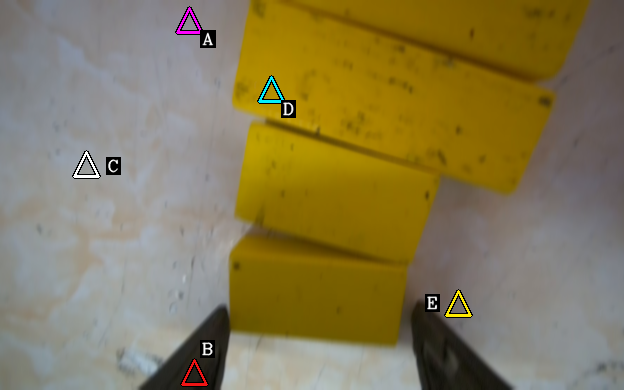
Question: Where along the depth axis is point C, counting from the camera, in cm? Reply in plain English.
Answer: Roughly 9.3 cm.

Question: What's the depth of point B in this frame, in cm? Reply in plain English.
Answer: That's 7.8 cm.

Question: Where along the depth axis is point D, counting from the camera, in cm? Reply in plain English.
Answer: It's roughly 7.0 cm from the lens.

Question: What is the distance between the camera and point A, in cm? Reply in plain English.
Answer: It's 8.0 cm away.

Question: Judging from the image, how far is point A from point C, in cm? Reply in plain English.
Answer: I get 6.5 cm.

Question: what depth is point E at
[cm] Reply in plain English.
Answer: Estimated at 9.6 cm.

